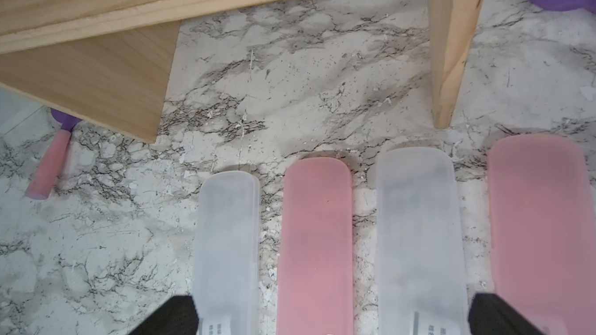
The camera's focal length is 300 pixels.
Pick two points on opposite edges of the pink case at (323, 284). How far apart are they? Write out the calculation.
Physical size ~ 7.8 cm
Endpoints: (278, 284), (352, 284)
Size in pixels = 352 - 278 = 74 px
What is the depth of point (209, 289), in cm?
33.3
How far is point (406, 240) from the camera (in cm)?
29.1
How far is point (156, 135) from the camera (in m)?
0.420
